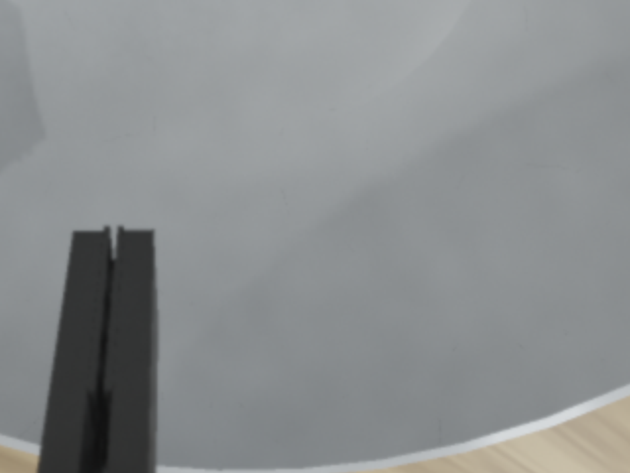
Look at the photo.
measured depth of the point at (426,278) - 14.6cm
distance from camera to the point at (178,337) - 14.3cm
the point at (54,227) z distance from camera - 13.1cm
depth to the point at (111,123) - 12.8cm
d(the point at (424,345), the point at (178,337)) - 4.6cm
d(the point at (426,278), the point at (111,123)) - 6.5cm
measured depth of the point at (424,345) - 14.7cm
